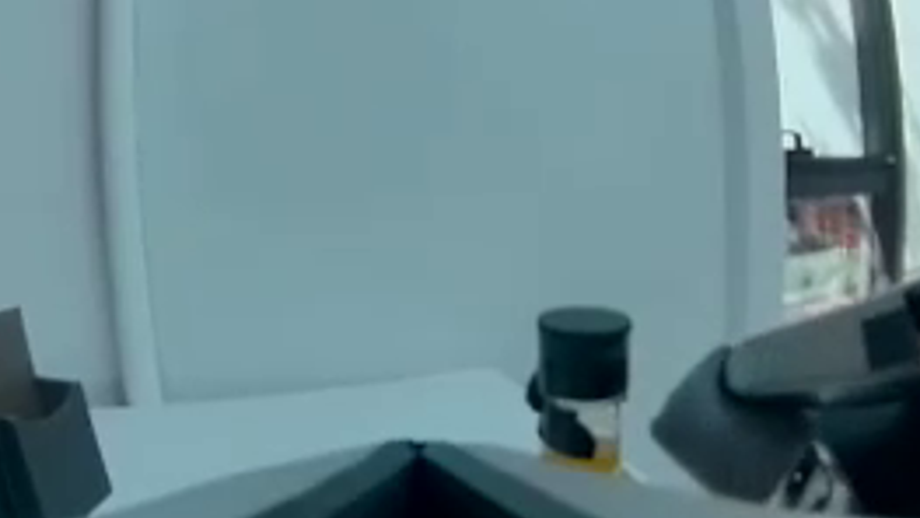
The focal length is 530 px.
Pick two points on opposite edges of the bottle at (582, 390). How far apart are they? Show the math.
Physical size: about 3.2 cm
Edges: (529, 390), (624, 390)
Apparent size = 624 - 529 = 95 px
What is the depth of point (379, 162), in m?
0.627
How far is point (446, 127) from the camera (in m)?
0.643
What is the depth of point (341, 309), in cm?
62.0
